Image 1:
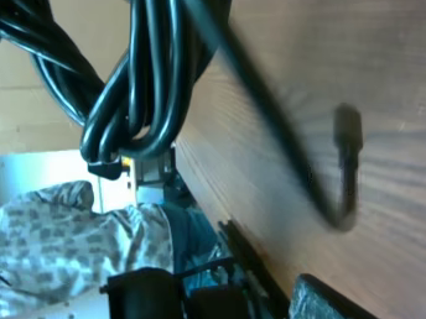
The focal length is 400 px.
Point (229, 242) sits forty-nine centimetres from the camera.
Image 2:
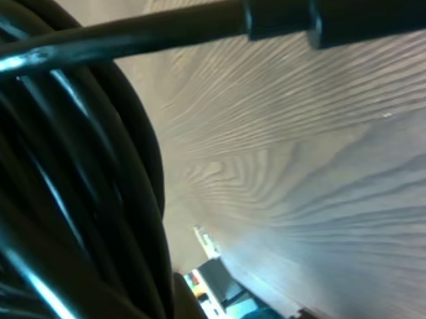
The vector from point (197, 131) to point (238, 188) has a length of seven centimetres.
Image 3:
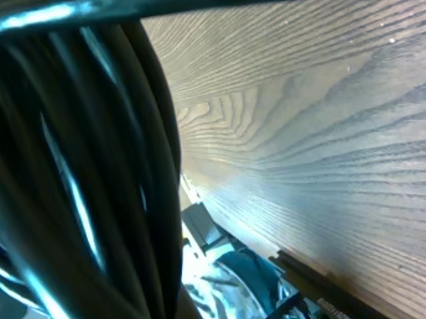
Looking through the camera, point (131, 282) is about seven centimetres away.
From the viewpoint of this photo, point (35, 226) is six centimetres away.
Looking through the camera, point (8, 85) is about seven centimetres away.
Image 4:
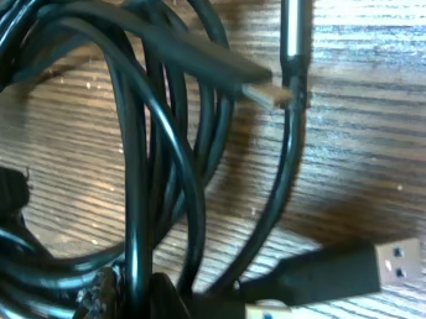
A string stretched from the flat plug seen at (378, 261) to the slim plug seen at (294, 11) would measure seven centimetres.
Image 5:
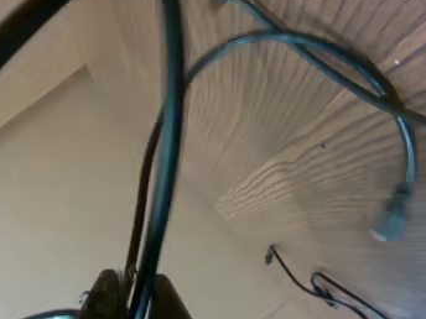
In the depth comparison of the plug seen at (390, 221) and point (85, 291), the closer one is the plug seen at (390, 221).
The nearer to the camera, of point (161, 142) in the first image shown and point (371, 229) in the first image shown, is point (161, 142) in the first image shown.
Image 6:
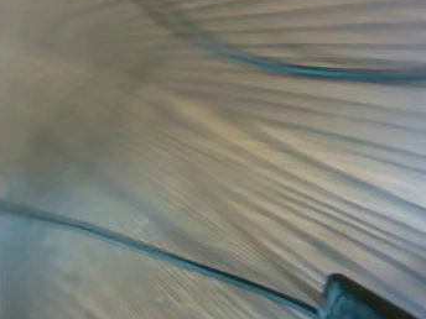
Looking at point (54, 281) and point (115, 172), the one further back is point (54, 281).
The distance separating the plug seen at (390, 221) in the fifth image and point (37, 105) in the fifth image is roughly seventy-four centimetres.
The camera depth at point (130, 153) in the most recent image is twenty-seven centimetres.
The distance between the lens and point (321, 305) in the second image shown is forty-two centimetres.
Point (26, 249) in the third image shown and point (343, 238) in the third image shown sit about twenty-nine centimetres from each other.
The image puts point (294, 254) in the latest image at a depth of eighteen centimetres.
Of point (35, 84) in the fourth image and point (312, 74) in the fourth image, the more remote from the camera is point (35, 84) in the fourth image.
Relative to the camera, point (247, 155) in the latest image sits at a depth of twenty centimetres.
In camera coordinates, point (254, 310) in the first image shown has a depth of forty-one centimetres.
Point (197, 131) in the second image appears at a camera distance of forty-four centimetres.
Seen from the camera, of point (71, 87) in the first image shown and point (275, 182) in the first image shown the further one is point (275, 182) in the first image shown.
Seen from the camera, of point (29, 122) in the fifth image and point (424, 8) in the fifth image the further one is point (29, 122) in the fifth image.
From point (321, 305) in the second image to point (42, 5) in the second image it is forty centimetres.
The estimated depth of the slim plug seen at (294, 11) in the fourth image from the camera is twelve centimetres.
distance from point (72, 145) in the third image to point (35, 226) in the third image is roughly two centimetres
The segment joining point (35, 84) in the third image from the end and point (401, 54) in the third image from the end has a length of thirteen centimetres.
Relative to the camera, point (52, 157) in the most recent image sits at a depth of thirty-six centimetres.
